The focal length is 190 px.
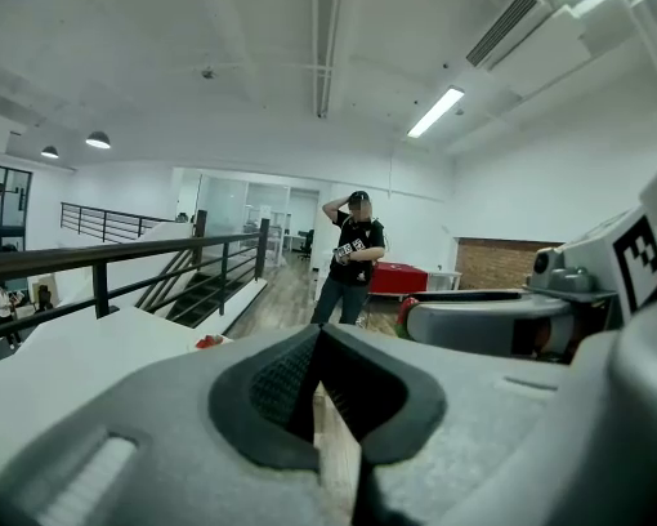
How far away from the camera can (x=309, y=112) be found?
3141 mm

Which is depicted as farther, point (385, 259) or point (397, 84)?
point (385, 259)

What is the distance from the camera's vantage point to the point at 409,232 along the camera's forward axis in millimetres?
3753

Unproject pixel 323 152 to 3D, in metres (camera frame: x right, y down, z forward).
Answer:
(-0.076, -2.101, 3.327)

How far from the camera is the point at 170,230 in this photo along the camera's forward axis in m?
2.736

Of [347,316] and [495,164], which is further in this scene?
[495,164]

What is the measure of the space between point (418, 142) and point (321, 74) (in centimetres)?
247.9

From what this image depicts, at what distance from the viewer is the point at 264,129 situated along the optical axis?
10.312ft

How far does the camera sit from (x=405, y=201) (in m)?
3.641

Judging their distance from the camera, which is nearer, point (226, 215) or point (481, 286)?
point (481, 286)

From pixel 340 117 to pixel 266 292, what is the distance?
145.41 inches

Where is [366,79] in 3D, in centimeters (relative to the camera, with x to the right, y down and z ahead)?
(60.0, -267.6, 208.0)

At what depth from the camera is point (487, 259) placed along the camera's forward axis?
291.8 cm

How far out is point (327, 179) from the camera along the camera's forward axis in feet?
11.245

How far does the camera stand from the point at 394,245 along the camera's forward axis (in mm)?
3766

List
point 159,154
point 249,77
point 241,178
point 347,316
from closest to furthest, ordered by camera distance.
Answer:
point 347,316 → point 249,77 → point 159,154 → point 241,178

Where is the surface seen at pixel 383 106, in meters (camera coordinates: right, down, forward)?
(0.996, -2.694, 2.663)

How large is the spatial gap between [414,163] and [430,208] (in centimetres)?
101.2

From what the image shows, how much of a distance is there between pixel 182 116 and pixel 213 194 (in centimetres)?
246.0

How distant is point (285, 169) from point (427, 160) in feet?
9.764

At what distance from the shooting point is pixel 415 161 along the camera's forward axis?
11.479 ft

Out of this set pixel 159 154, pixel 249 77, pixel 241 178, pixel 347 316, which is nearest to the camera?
pixel 347 316

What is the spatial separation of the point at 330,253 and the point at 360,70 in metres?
2.874
